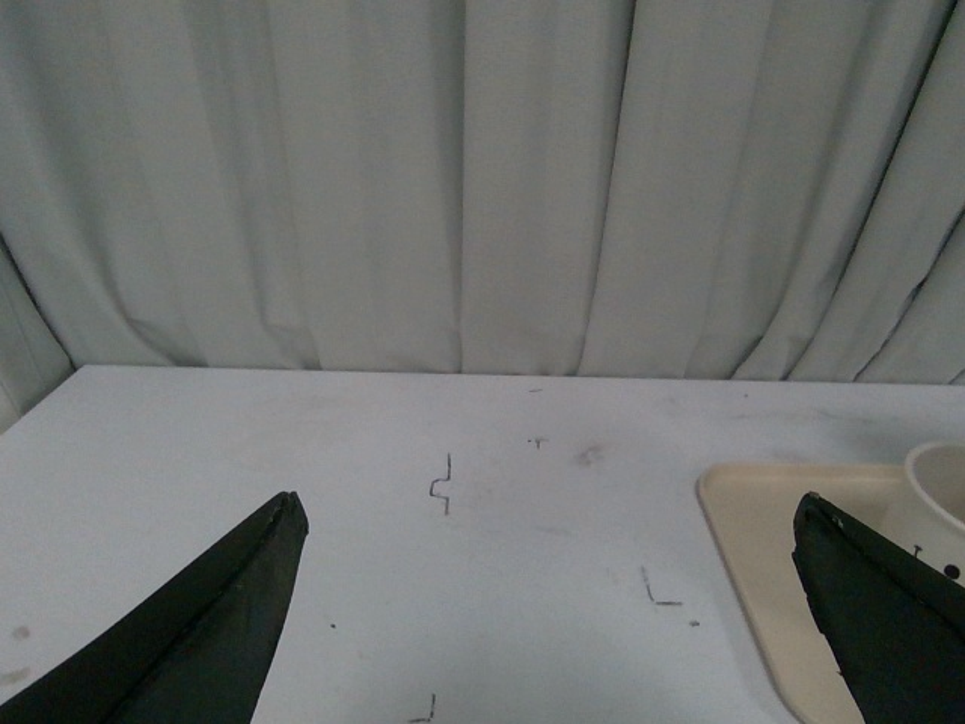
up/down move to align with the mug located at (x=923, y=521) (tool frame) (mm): 171 down
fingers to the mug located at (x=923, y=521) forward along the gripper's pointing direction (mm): 169
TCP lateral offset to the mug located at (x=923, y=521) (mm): 239 to the right
